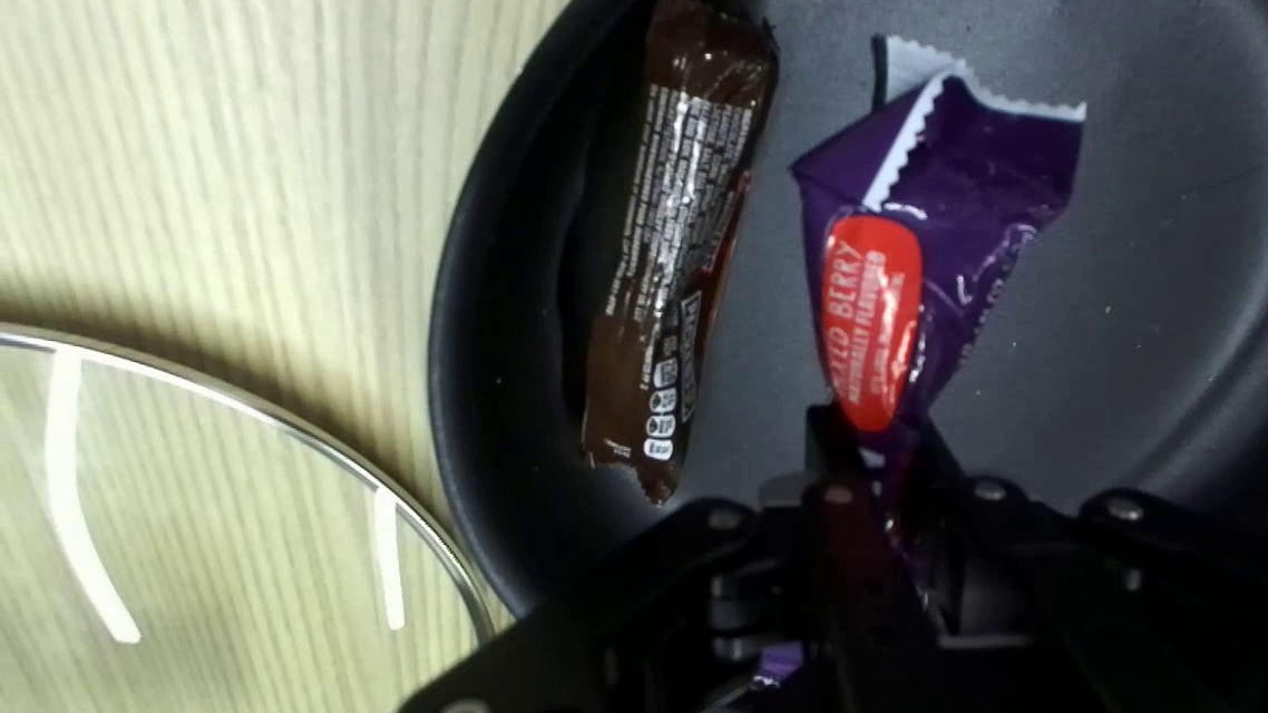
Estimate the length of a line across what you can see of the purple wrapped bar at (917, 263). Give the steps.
Actual span ≈ 3.8 cm
Opposite edges: (799, 193), (991, 307)
Span in pixels = √((991 - 799)² + (307 - 193)²) = 223 px
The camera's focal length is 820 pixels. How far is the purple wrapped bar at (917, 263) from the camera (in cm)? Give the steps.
Depth = focal length × actual span / span in pixels = 820 × 3.8 / 223 = 14.0 cm
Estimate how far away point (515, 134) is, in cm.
15.8
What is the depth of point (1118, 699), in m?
0.079
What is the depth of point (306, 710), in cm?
33.4
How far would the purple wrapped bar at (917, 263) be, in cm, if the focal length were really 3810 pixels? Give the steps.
Depth = focal length × actual span / span in pixels = 3810 × 3.8 / 223 = 64.9 cm
